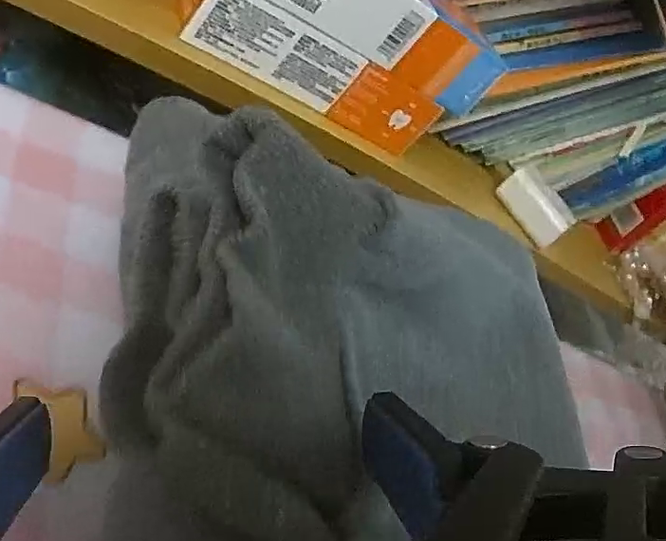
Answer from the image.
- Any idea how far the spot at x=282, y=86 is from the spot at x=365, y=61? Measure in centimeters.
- ~4.4 centimeters.
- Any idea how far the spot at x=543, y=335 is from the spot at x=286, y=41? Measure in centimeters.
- ~17.7 centimeters.
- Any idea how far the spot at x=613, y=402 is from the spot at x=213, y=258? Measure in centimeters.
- ~43.2 centimeters.
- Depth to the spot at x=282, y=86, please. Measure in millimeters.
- ~343 millimeters.
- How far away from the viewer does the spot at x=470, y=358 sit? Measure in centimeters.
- ~24.0 centimeters.
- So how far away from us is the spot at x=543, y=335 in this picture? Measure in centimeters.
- ~27.7 centimeters.
